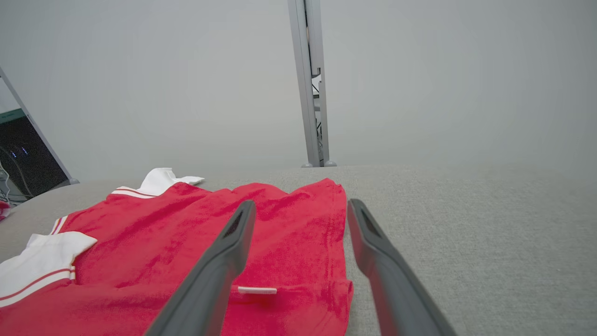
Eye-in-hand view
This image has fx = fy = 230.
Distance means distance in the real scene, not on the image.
Prompt: What distance is there between point (x=262, y=316) and point (x=42, y=159)?
Response: 209.8 cm

Prompt: Of the two, point (x=162, y=77) and point (x=262, y=316), which is closest to the camera?
Response: point (x=262, y=316)

Prompt: What is the distance between the camera and point (x=314, y=73)?
Response: 59.9 cm

Prompt: between point (x=273, y=209) and point (x=42, y=159) which is further from camera
Response: point (x=42, y=159)

Prompt: Say the depth of point (x=362, y=147).
Response: 68.3 cm

Prompt: Range to point (x=481, y=111)?
Response: 57.9 cm

